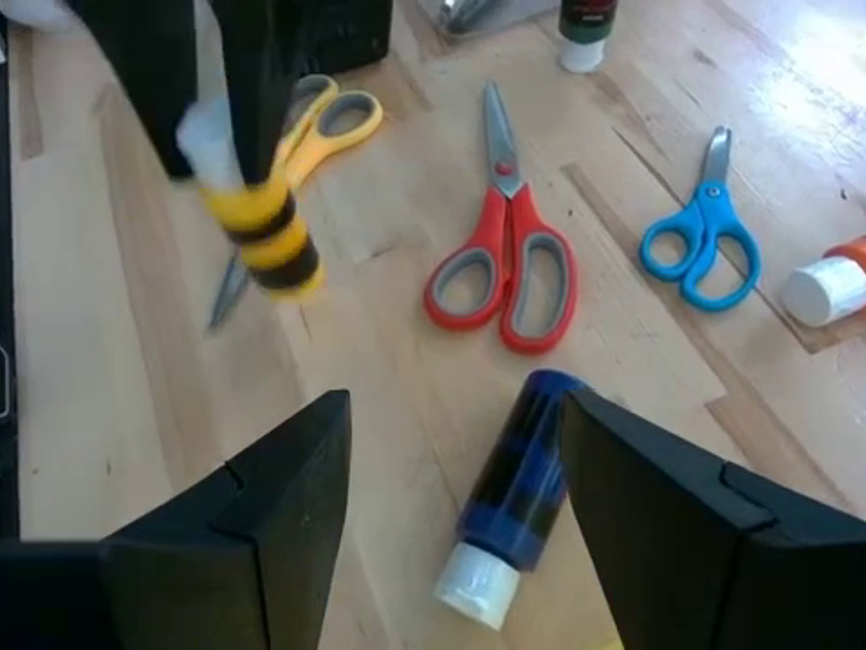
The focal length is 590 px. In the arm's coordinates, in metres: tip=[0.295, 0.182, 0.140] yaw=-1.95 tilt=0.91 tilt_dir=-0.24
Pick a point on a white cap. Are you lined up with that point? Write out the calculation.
White cap: pixel (479, 584)
Spot straight below the gripper: (500, 542)
Error right in the picture ≈ -0.009 m
Error up in the picture ≈ -0.013 m
Picture right, in the arm's axes = (cos(yaw), sin(yaw)) = (cos(-1.95), sin(-1.95)) = (-0.370, -0.929)
Picture up, in the arm's axes = (-sin(yaw), cos(yaw)) = (0.929, -0.370)
Move = error right · picture right + error up · picture up = -0.009 · (-0.370, -0.929) + (-0.013) · (0.929, -0.370) = (-0.009, 0.013) m
Target = tip + move = (0.295, 0.182) + (-0.009, 0.013) = (0.286, 0.195) m
Distance to move = √((-0.009)² + 0.013²) = 0.016 m
Lined up (within 0.02 m)? 0.016 < 0.02, so yes
